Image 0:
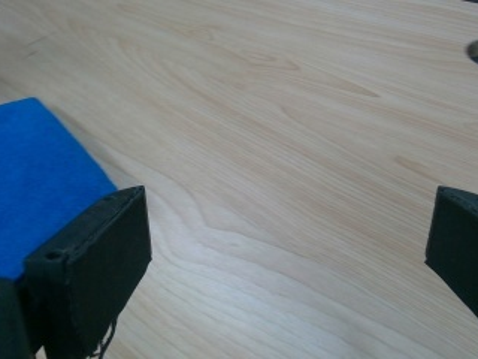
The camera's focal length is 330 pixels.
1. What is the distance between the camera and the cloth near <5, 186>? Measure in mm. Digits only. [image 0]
207
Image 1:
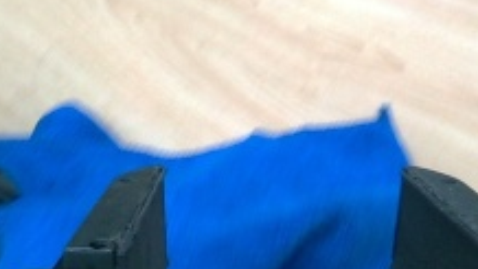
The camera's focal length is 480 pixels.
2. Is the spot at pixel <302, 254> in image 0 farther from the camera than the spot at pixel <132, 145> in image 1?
No
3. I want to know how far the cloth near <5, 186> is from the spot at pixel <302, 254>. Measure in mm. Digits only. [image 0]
184
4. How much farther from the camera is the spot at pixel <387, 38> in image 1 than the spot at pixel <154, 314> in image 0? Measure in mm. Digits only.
107
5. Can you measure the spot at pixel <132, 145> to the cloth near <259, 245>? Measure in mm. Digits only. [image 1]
100
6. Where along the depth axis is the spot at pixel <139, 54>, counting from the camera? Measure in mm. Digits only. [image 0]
319
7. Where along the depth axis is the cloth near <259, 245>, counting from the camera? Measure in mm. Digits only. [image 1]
155
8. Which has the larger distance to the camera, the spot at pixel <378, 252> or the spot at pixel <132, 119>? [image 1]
spot at pixel <132, 119>
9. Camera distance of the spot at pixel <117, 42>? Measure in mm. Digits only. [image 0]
339
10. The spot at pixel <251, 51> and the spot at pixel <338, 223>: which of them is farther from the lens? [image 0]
spot at pixel <251, 51>
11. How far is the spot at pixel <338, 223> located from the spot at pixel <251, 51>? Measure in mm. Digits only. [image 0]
192
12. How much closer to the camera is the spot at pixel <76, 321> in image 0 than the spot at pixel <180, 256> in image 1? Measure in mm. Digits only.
86
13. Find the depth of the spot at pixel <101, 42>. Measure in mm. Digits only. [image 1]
288
